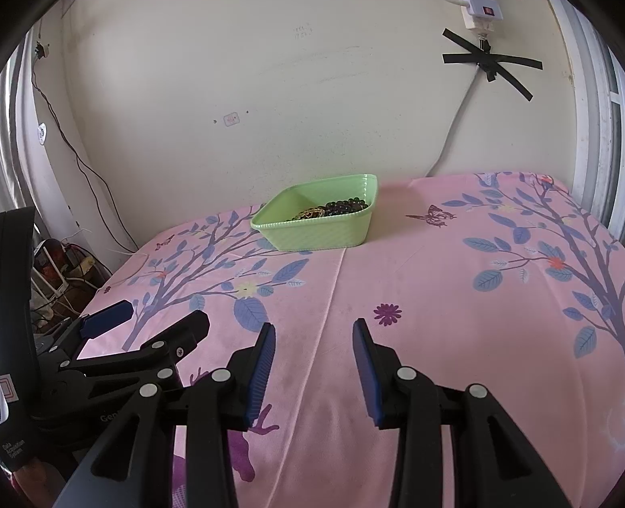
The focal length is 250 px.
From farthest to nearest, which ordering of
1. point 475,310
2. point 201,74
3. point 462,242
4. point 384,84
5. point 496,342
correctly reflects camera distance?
1. point 201,74
2. point 384,84
3. point 462,242
4. point 475,310
5. point 496,342

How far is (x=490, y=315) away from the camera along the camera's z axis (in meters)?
0.171

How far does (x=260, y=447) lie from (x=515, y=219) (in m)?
0.409

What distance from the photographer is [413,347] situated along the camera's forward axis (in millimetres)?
176

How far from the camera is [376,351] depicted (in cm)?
9.1

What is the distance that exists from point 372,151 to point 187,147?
0.404 metres

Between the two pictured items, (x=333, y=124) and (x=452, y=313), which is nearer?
(x=452, y=313)

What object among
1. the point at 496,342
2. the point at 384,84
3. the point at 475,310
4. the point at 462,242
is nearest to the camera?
the point at 496,342

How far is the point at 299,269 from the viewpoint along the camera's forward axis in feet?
1.001

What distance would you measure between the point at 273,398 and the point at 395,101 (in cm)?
45.7

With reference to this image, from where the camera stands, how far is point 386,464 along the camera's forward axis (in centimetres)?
10.8

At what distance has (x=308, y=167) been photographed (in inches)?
18.32

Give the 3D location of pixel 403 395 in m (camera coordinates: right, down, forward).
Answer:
(0.030, 0.047, 0.068)

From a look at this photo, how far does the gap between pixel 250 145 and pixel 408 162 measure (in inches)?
12.20

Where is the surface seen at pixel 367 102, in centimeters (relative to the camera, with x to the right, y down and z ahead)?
(9.6, -26.5, 36.5)

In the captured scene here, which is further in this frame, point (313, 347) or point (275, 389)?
point (313, 347)

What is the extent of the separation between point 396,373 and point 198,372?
21.1cm

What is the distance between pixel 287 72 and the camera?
13.96 inches

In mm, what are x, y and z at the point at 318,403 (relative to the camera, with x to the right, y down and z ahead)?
(5, 111, 159)

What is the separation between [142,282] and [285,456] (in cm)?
44.1

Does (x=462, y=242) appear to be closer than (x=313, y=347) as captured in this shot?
No

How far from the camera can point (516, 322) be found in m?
0.154

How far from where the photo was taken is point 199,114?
0.424 m
